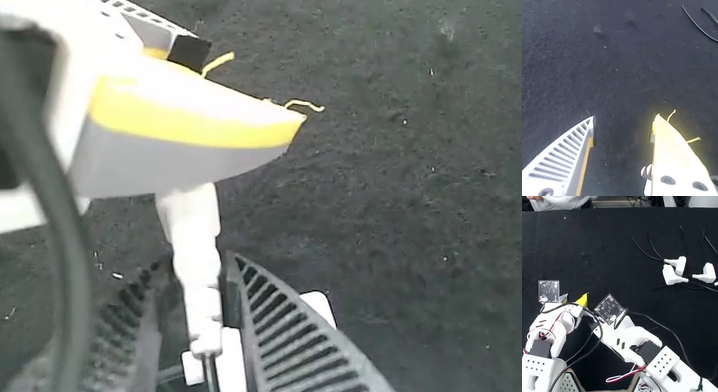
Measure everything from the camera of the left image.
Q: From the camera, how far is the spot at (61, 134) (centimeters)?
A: I'd say 8.6 cm.
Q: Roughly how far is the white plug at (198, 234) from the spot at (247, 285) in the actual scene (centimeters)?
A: Best guess: 1.8 cm.
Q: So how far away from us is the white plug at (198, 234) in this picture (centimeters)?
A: Maybe 12.6 cm.
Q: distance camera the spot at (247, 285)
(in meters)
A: Looks like 0.121 m.
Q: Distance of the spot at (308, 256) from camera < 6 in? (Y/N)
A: N
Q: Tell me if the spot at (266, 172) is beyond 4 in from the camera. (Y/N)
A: Y
